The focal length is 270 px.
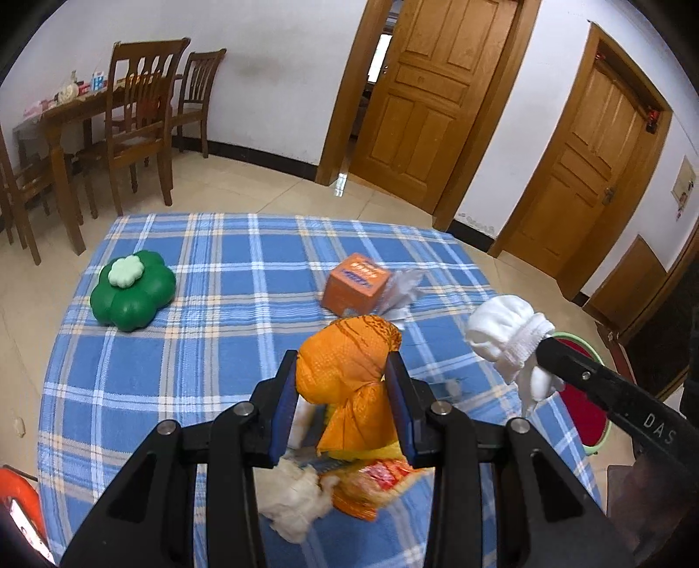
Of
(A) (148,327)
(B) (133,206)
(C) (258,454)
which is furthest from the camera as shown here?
(B) (133,206)

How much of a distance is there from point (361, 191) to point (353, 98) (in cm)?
69.1

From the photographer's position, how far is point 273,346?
220mm

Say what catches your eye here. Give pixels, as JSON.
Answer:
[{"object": "crumpled orange mesh bag", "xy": [350, 363]}]

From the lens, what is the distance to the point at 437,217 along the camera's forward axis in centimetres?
175.0

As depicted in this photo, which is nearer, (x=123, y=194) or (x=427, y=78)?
(x=123, y=194)

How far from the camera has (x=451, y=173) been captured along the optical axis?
1663 mm

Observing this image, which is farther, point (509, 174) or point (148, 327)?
point (509, 174)

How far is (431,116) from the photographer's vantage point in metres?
1.525

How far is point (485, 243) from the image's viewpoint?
1.708 meters

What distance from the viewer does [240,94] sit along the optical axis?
1453mm

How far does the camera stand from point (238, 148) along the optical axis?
1.754 meters

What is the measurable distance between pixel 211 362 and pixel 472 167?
173.4 cm

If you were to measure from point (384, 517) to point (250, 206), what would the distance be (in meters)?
1.520

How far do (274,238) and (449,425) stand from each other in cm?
30.4

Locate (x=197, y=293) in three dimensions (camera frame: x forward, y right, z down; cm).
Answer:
(23.6, -14.6, 0.4)

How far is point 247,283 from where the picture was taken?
262mm

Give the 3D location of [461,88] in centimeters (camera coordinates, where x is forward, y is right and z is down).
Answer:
(129.3, 76.6, -132.8)
